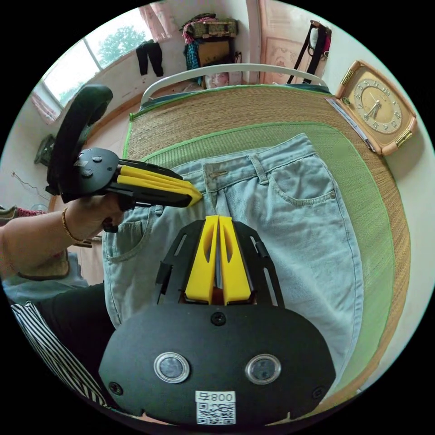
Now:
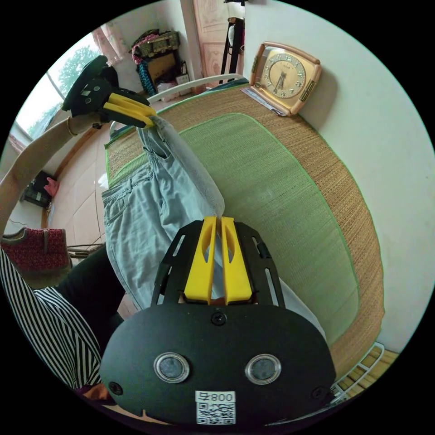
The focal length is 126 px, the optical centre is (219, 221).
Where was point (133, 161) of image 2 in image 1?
[172, 148]
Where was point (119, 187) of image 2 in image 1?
hidden
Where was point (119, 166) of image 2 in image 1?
[145, 152]
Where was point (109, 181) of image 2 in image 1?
hidden
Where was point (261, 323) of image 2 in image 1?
on the gripper
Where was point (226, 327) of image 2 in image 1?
on the gripper
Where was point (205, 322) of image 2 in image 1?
on the gripper
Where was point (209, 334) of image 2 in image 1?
on the gripper
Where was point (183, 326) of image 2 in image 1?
on the gripper
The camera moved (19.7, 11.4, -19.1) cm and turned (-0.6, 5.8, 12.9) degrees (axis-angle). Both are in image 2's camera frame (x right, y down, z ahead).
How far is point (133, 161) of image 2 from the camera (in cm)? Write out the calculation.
In image 1: (172, 148)
Lens distortion: too large to triangulate
Depth ≈ 43.4 cm
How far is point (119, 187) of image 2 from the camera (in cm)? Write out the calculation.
In image 1: hidden, so can't triangulate
Depth ≈ 39.8 cm
